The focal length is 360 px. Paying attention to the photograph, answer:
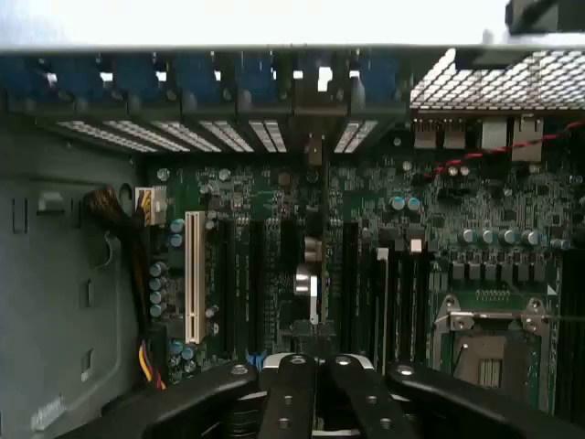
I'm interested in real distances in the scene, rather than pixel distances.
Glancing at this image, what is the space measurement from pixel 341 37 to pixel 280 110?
0.047m

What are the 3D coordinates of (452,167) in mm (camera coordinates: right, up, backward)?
(103, 36, -230)

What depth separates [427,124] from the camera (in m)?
0.218

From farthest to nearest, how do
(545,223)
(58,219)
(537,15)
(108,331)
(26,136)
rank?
(545,223) → (108,331) → (58,219) → (26,136) → (537,15)

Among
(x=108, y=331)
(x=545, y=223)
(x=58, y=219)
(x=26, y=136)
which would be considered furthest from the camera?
(x=545, y=223)

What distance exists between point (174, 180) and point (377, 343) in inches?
6.84

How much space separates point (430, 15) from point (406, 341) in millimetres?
202

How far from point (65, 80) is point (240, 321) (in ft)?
0.568

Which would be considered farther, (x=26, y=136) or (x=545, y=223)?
(x=545, y=223)

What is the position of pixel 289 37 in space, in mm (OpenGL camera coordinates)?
(-1, 46, -88)

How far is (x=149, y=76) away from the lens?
0.120 meters

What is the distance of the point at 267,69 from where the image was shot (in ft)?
0.386

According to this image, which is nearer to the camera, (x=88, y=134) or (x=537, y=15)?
(x=537, y=15)

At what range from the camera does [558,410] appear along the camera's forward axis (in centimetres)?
23.7

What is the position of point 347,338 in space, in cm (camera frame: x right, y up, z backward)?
(3.7, -7.6, -23.8)

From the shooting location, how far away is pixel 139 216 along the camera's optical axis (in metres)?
0.201

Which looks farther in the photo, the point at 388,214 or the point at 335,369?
the point at 388,214

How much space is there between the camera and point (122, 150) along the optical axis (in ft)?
0.716

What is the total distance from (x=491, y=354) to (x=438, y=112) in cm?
16.1

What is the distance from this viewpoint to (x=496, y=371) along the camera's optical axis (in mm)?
237

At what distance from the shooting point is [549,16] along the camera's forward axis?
8.6 cm

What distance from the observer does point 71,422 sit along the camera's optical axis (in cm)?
17.9

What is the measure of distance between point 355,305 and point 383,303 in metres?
0.019
